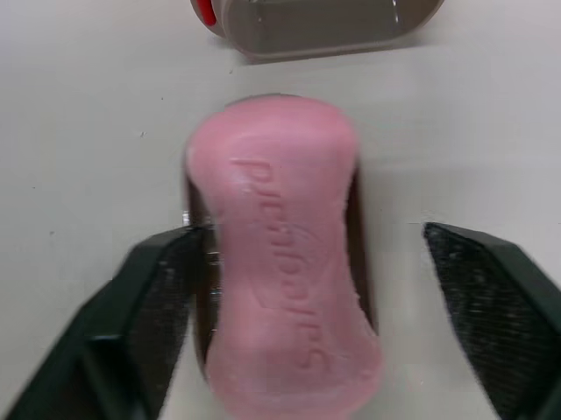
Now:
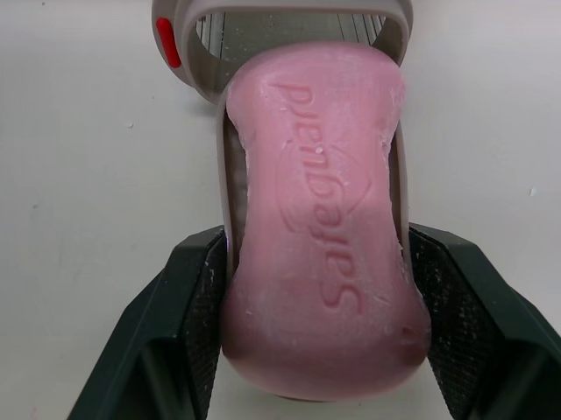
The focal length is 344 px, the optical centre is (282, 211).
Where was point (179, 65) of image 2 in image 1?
moved
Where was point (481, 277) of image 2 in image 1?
on the gripper
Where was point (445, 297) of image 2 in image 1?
on the gripper
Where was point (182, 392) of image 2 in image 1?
on the gripper
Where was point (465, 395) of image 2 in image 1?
on the gripper
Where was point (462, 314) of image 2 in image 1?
on the gripper
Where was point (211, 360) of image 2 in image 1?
on the gripper
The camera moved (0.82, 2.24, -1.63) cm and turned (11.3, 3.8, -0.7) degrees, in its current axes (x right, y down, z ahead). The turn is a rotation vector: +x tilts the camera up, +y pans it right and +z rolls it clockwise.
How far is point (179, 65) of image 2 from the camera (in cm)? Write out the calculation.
Same point in image 1: it moved, so can't triangulate
Depth ≈ 11.5 cm
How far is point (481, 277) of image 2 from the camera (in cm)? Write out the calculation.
Same point in image 1: it moves with the camera, so can't triangulate
Depth ≈ 6.6 cm
